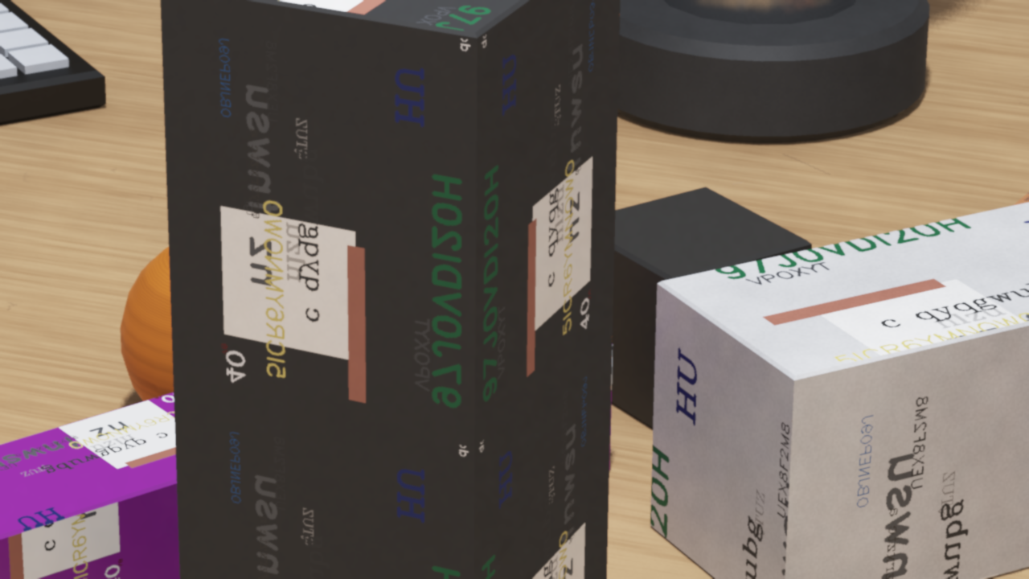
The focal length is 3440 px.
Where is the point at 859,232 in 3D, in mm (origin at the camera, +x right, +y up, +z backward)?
(110, 18, -1100)

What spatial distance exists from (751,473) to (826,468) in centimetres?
2.1

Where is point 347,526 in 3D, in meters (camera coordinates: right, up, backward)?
(-0.036, -0.051, -0.745)

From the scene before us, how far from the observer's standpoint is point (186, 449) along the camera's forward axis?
756 mm

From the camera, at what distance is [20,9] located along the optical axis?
124.5cm

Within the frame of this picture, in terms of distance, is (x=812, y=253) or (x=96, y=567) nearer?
(x=96, y=567)

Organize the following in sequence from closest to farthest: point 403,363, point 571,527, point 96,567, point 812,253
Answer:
point 403,363 < point 571,527 < point 96,567 < point 812,253

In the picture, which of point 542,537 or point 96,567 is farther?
point 96,567

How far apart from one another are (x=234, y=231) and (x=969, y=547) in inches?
9.68

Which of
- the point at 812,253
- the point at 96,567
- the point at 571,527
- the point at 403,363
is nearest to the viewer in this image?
the point at 403,363

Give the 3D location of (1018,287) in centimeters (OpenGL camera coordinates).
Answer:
(12.9, 0.1, -88.3)

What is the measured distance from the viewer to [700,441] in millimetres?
881

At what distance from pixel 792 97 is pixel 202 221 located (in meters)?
0.459

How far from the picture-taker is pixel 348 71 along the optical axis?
2.304 feet

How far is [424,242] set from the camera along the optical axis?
0.710m

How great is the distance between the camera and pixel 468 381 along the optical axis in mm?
718

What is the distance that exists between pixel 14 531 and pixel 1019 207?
0.290m

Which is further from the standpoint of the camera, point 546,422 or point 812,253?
point 812,253

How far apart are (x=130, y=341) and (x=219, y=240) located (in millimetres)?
215

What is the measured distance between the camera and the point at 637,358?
965 mm

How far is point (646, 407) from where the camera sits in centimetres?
96.7

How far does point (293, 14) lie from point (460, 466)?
10.2cm

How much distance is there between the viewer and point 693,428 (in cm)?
88.3
